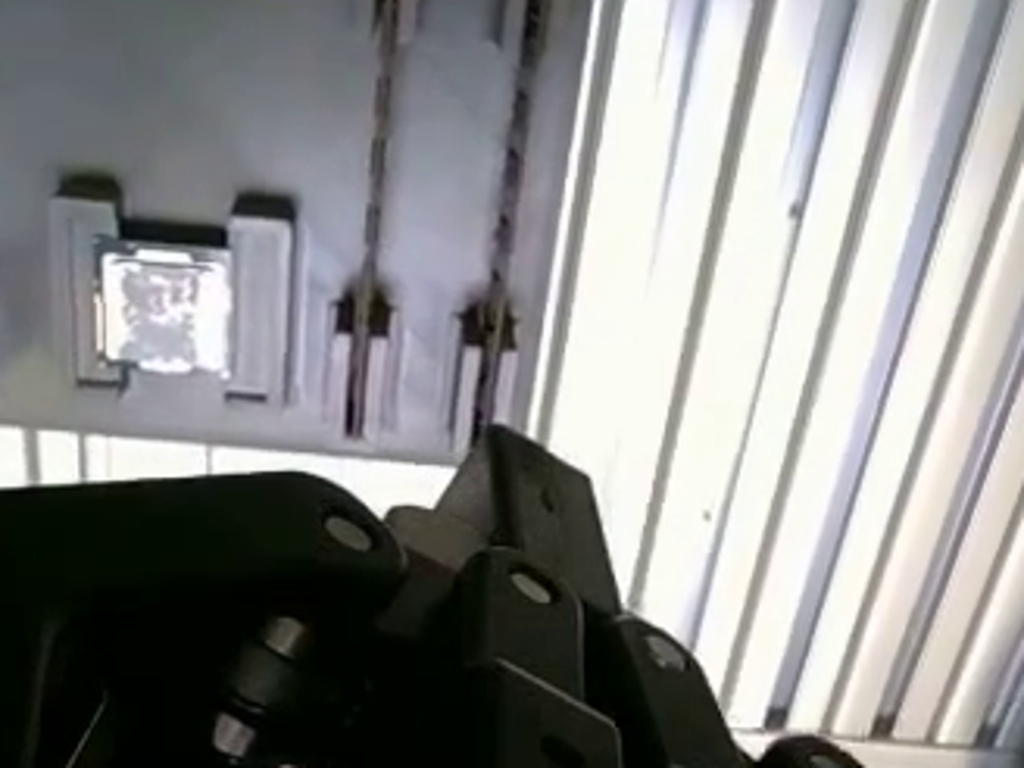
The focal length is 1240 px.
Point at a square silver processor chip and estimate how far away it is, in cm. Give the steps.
Position in the image: (163, 295)
Edge pixels: (99, 305), (233, 311)
Size in the image = √((233 - 99)² + (311 - 305)²) = 134 px
Actual size ≈ 3.7 cm
Depth = focal length · actual size / size in the image = 1240 · 3.7 / 134 = 34.2 cm
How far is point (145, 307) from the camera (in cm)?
33.8
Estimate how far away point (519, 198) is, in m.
0.337
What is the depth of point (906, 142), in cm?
33.8
